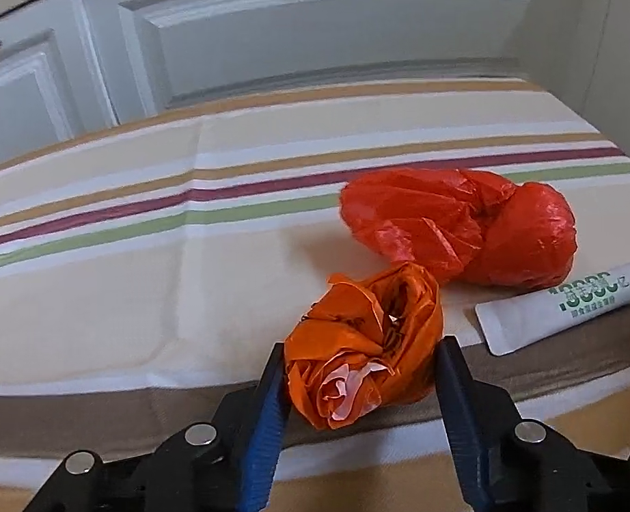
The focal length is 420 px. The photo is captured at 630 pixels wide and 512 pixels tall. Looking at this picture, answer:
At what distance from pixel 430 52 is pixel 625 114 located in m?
0.354

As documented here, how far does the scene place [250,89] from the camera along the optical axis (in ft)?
1.935

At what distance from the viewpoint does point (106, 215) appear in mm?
227

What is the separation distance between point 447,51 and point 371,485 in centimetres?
65.6

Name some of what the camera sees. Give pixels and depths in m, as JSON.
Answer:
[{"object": "crumpled orange plastic bag", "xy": [358, 318], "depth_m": 0.108}, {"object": "white tube", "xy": [569, 302], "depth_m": 0.147}, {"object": "red plastic bag", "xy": [467, 229], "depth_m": 0.154}, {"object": "striped tablecloth", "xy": [84, 270], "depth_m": 0.197}]

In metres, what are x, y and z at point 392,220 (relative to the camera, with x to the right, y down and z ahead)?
(0.030, -0.014, 0.160)

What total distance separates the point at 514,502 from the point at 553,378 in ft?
0.312

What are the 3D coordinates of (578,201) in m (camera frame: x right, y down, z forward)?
(0.148, -0.031, 0.202)

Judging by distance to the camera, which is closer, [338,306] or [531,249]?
[338,306]

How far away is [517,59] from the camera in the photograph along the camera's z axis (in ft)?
2.034

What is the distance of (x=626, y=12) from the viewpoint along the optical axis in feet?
1.471

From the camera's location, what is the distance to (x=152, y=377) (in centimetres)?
15.3

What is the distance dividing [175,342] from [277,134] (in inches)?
6.32

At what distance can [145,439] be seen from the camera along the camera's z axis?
0.134 m

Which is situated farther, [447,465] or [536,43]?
[536,43]

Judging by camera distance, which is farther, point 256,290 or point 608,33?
point 608,33

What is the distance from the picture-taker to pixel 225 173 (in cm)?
24.4

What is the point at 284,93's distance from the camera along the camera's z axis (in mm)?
314
